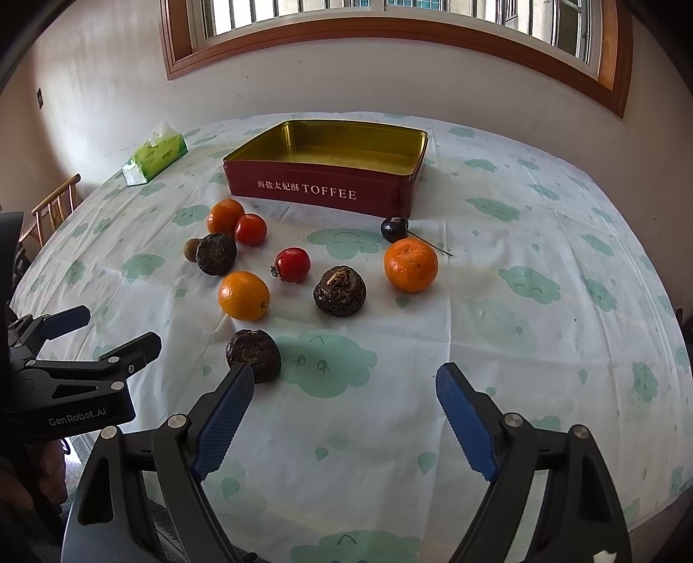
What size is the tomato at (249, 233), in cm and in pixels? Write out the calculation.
Actual size ≈ 3.2 cm
Edges: (247, 246), (255, 213)
Apparent size = √((255 - 247)² + (246 - 213)²) = 34 px
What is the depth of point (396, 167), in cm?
35.1
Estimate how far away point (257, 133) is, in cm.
49.2
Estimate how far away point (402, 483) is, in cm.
12.1
